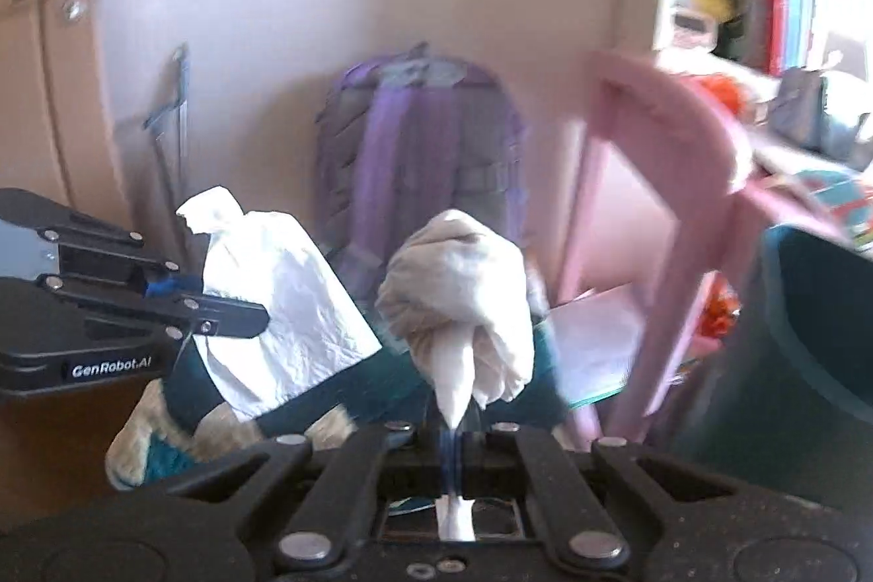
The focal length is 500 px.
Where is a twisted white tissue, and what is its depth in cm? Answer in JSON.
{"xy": [453, 288], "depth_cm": 11.5}
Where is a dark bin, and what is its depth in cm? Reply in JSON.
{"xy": [798, 425], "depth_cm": 19.9}
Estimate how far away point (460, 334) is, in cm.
11.7
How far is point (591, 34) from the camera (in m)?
0.763
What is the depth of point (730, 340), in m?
0.316
